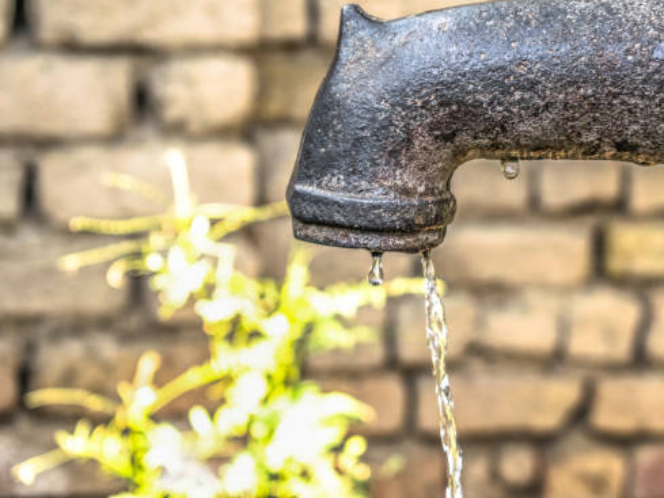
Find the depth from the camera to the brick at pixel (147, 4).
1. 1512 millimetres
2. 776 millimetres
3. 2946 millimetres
1
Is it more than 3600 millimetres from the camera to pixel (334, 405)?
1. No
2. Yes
1
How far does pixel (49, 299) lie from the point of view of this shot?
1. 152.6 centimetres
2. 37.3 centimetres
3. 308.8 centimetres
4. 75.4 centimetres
1
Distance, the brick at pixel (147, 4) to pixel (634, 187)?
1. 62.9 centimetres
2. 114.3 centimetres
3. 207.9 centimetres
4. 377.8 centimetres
1
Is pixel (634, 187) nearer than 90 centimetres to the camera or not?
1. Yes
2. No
2
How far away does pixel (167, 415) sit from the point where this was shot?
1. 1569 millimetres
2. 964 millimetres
1
